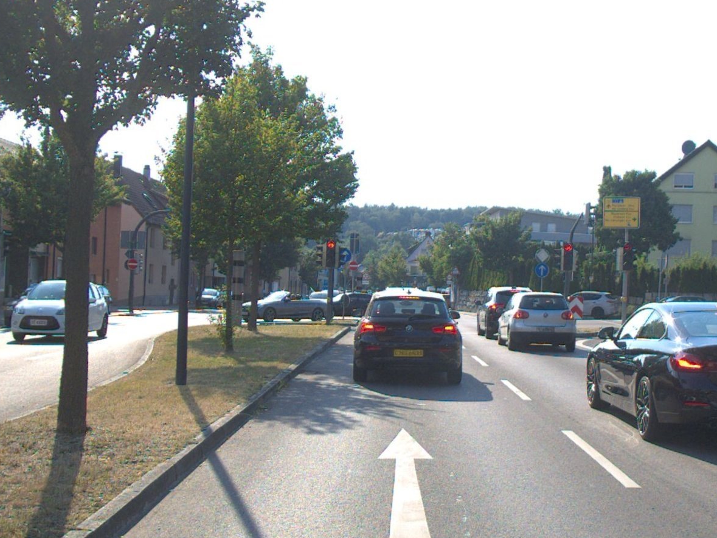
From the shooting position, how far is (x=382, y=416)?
11.5 metres

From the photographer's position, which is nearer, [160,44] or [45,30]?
[45,30]

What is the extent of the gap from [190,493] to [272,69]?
23790 millimetres

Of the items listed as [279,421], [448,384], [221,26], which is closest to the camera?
[221,26]

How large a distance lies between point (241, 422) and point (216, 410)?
305 mm

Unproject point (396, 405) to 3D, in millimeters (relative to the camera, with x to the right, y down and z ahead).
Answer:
(484, 1668, 12635)

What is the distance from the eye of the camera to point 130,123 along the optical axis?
27.3 feet

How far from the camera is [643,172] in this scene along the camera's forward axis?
220ft

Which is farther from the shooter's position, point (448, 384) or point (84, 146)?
point (448, 384)

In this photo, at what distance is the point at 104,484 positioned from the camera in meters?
6.79

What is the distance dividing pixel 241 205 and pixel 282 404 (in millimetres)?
6700

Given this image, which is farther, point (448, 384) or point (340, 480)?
point (448, 384)

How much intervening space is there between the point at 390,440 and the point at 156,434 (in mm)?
2326

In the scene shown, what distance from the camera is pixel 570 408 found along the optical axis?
41.1ft

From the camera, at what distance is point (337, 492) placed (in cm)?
726

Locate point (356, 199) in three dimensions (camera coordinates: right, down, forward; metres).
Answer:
(-0.07, -1.98, 29.60)

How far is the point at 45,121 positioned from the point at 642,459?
19.3ft

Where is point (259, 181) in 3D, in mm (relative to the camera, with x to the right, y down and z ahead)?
(-1911, -1619, 19313)

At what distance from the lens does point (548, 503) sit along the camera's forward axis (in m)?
6.98

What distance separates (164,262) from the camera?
261ft

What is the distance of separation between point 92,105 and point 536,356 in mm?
16063

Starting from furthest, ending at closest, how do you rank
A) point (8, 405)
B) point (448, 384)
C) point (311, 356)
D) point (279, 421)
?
point (311, 356) → point (448, 384) → point (8, 405) → point (279, 421)

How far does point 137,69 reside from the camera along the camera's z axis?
348 inches
